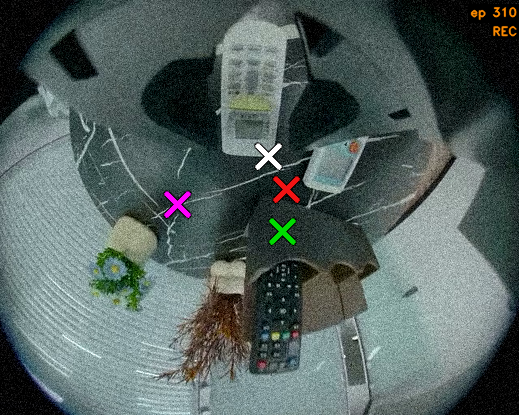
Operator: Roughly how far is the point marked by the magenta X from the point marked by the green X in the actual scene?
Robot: The vector from the point marked by the magenta X to the point marked by the green X has a length of 161mm.
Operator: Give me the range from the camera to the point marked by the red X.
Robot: Seen from the camera, the point marked by the red X lies at a depth of 164mm.
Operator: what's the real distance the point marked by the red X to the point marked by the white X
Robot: The real-world distance between the point marked by the red X and the point marked by the white X is approximately 53mm.
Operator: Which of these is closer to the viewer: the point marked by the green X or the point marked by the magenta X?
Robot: Comparing the point marked by the green X with the point marked by the magenta X, the nearer to the camera is the point marked by the green X.
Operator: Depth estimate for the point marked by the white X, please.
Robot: The distance between the lens and the point marked by the white X is 133mm.
